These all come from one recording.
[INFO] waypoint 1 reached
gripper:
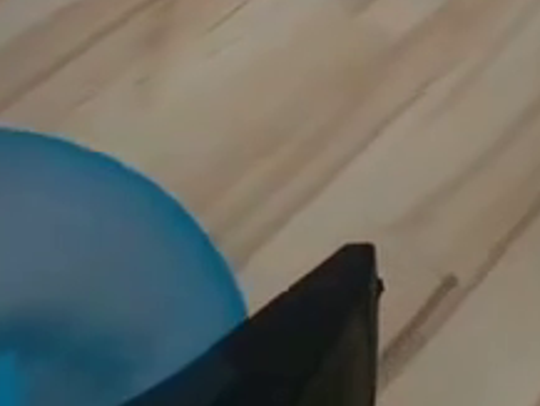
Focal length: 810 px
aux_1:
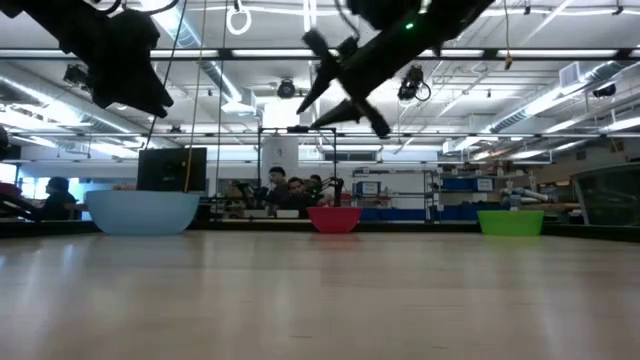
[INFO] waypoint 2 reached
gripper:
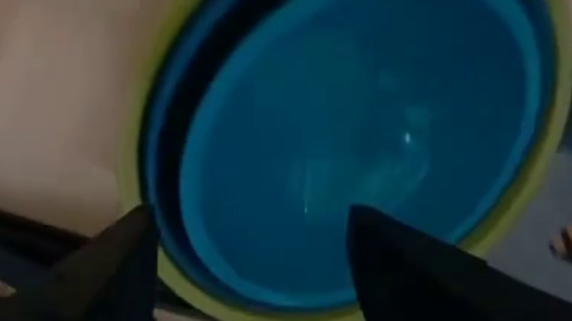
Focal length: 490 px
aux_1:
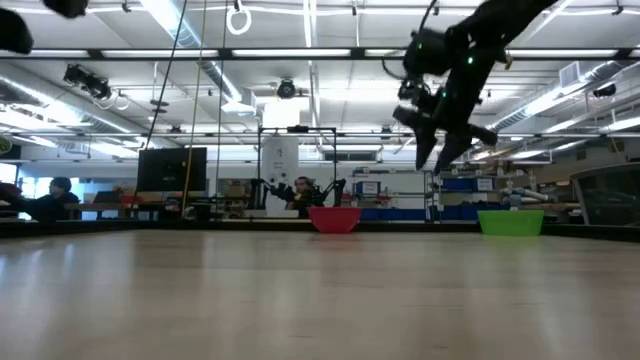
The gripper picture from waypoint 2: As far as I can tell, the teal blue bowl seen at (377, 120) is 239 mm from the camera.
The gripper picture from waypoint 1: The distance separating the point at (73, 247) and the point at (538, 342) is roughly 174 mm.
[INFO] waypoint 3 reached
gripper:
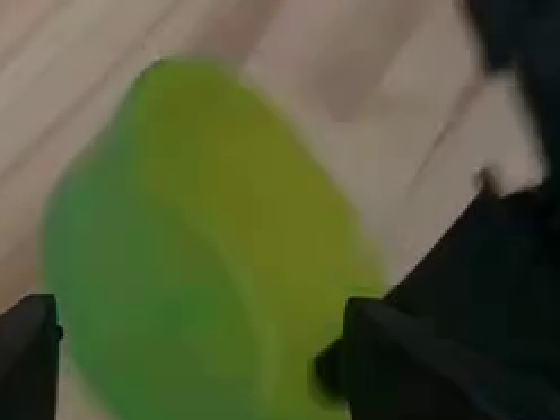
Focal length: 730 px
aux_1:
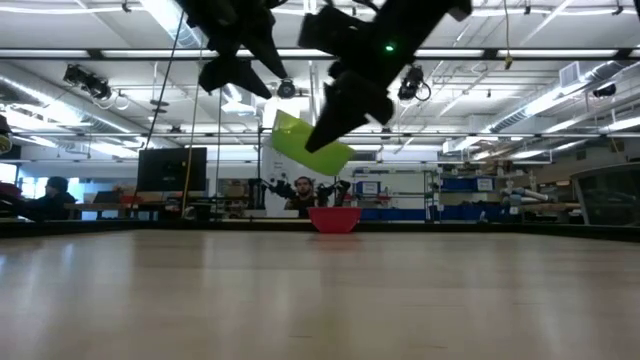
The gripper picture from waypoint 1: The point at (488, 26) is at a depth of 358 mm.
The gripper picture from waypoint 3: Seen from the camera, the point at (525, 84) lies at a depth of 154 mm.
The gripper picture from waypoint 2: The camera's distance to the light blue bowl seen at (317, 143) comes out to 235 mm.
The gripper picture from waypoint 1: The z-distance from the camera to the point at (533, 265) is 305 mm.
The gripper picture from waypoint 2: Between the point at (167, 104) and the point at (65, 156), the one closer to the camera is the point at (167, 104).
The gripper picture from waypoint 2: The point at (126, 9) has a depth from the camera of 220 mm.
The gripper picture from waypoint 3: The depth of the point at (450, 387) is 80 mm.
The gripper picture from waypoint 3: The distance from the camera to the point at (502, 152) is 477 mm.
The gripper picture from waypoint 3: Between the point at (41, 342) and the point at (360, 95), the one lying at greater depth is the point at (360, 95).
